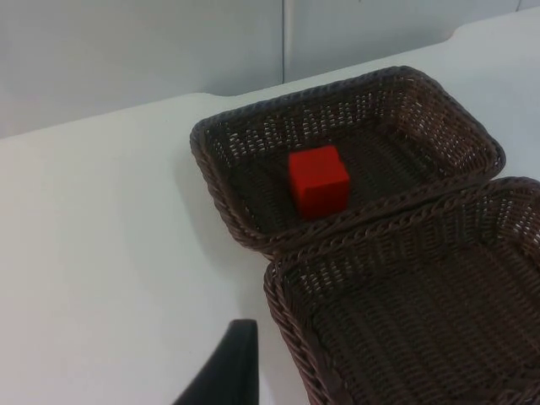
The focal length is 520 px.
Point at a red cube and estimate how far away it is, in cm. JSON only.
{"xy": [319, 179], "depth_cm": 50.6}
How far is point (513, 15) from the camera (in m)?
0.814
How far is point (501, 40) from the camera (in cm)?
77.1
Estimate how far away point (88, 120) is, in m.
0.671
